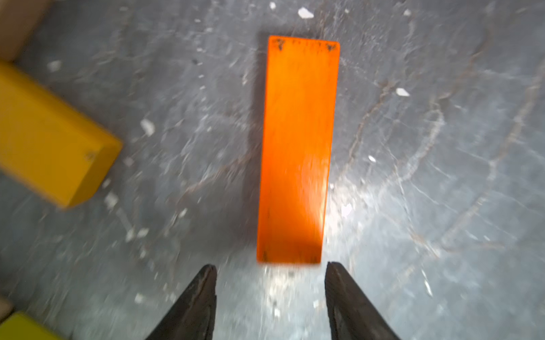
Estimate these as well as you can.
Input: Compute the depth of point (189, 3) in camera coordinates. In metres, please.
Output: 0.089 m
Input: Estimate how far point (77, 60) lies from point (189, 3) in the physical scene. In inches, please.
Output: 2.0 in
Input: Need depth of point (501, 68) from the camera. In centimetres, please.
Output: 10.2 cm
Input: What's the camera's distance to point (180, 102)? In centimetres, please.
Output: 9.6 cm
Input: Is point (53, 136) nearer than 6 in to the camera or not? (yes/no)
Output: yes
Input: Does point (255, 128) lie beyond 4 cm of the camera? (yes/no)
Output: yes
